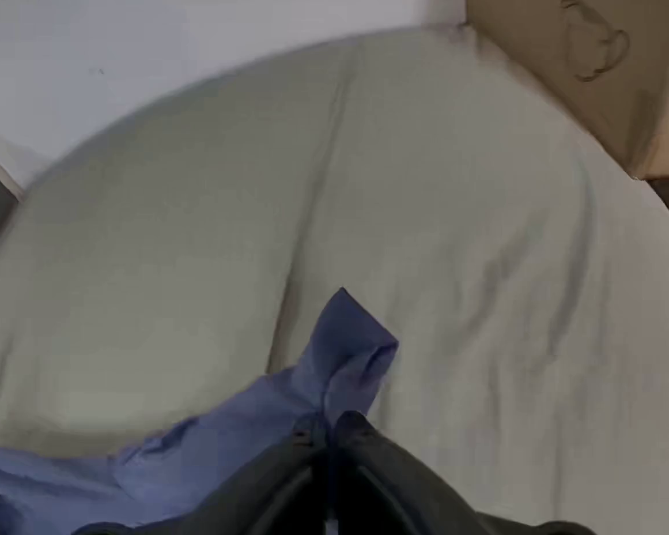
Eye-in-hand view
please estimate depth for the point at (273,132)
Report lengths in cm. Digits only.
43.9
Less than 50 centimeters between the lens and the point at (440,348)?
Yes
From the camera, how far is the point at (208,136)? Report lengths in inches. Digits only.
19.5
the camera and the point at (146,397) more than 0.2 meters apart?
Yes
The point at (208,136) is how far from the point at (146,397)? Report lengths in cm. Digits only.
41.9
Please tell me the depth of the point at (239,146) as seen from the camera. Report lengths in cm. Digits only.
44.1
